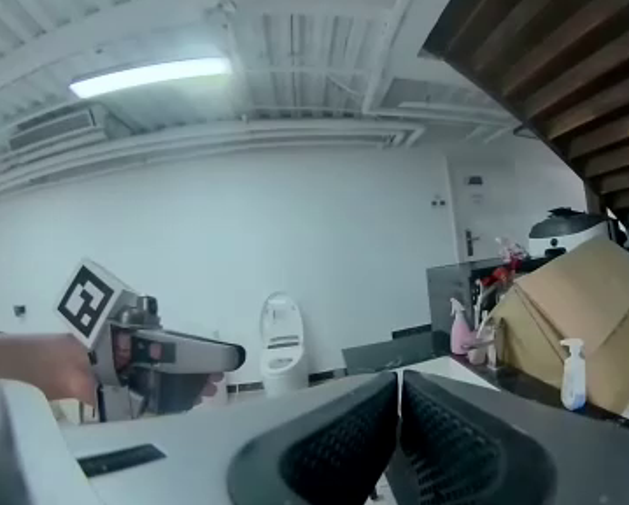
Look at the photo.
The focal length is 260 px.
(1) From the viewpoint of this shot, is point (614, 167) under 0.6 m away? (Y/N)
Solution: N
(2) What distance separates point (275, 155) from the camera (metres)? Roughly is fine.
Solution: 2.9 m
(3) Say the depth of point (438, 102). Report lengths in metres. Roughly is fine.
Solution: 2.2 m
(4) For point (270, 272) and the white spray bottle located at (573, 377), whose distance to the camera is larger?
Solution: point (270, 272)
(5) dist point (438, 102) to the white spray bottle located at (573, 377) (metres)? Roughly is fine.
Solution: 2.7 m
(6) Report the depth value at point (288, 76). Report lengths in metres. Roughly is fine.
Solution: 2.2 m
